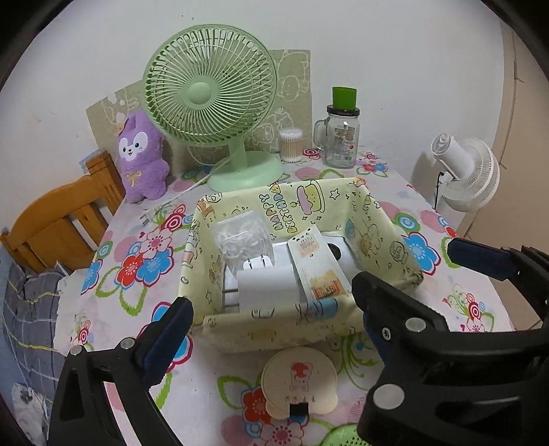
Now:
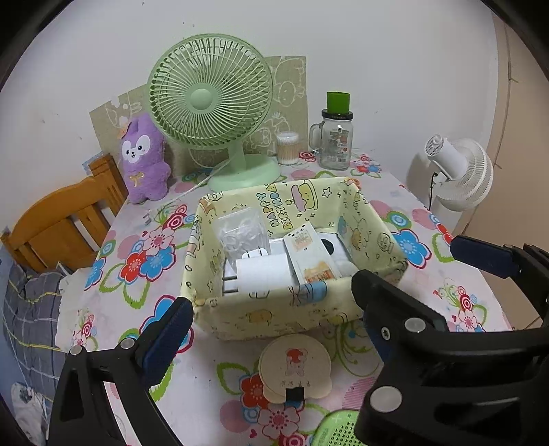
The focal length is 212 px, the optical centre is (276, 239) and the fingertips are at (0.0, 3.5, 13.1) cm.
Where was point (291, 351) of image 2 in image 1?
[296, 365]
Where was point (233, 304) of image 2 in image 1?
[234, 323]
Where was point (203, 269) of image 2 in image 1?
[201, 278]
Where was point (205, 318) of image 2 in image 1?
[203, 335]
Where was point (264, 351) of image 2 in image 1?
[267, 364]
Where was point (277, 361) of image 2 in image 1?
[280, 375]
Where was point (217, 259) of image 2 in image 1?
[216, 266]
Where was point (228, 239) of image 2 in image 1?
[228, 245]
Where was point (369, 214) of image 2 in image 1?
[381, 220]
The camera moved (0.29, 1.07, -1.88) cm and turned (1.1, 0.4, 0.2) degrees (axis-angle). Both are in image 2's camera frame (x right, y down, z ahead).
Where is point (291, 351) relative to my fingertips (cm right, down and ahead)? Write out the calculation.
Same point in image 1: (296, 365)
Lens distortion: too large to triangulate
Depth ≈ 19.8 cm
Right of the camera ≈ 1.6 cm
Down from the camera ≈ 11.7 cm
From the fingertips = (right, down, depth) - fingertips = (1.6, 11.7, 19.8) - (0.0, 3.5, 13.1) = (1.6, 8.2, 6.7) cm
Between the fingers? no
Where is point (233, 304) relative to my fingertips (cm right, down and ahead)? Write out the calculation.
Same point in image 1: (234, 323)
Lens distortion: too large to triangulate
Depth ≈ 14.6 cm
Right of the camera ≈ -3.1 cm
Down from the camera ≈ 4.7 cm
From the fingertips = (right, down, depth) - fingertips = (-3.1, 4.7, 14.6) - (0.0, 3.5, 13.1) = (-3.1, 1.2, 1.5) cm
Between the fingers? maybe
